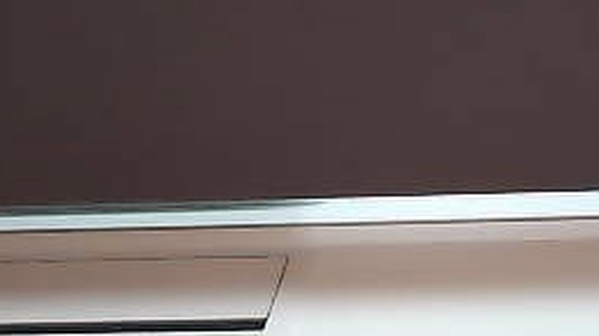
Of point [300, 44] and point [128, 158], point [300, 44] is higher.
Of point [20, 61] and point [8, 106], point [8, 106] is lower.
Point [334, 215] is zero inches above the table.
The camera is ten inches above the table.
